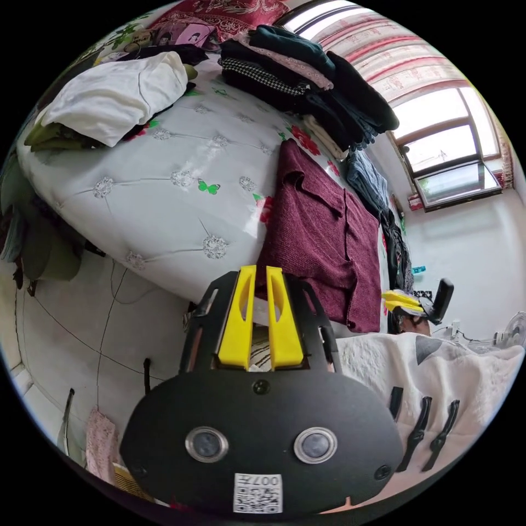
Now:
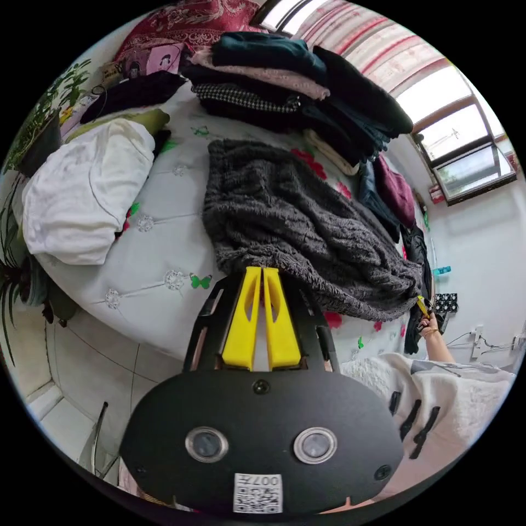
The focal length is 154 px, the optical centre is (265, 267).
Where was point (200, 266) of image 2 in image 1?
[209, 175]
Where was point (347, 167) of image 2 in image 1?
[337, 152]
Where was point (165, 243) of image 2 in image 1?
[178, 150]
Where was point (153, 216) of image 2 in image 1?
[170, 131]
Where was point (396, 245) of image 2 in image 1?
[378, 230]
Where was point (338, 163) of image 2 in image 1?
[330, 148]
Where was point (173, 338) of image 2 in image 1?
[161, 239]
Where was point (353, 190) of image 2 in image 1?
[341, 171]
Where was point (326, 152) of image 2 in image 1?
[321, 136]
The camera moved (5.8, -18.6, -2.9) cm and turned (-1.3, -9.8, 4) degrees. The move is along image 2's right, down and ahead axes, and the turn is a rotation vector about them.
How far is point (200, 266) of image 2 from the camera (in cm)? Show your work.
Same point in image 1: (209, 175)
Lens distortion: too large to triangulate
Depth ~ 31.4 cm
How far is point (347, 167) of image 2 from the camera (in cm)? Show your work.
Same point in image 1: (337, 152)
Lens distortion: too large to triangulate
Depth ~ 57.0 cm
